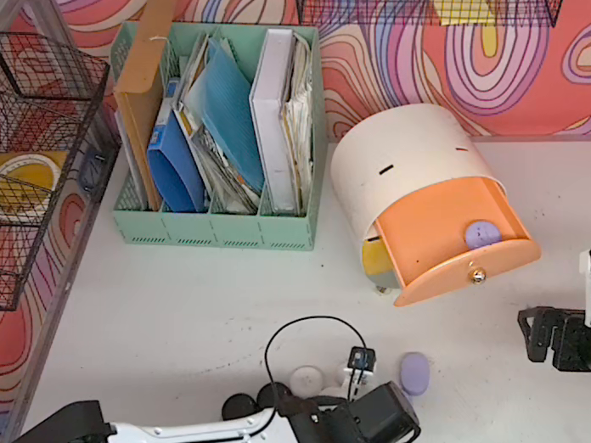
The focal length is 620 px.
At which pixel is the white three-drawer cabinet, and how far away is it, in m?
(380, 159), 0.921 m
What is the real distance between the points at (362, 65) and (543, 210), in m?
0.421
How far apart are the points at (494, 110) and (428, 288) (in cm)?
55.2
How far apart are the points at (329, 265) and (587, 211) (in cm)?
47.0
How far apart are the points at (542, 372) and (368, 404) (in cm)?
37.7
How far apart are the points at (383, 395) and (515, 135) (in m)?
0.736
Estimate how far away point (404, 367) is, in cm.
92.4
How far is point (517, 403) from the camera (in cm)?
90.6
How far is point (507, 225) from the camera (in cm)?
87.7
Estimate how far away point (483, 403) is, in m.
0.898
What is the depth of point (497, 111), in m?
1.218
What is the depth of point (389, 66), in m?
1.143
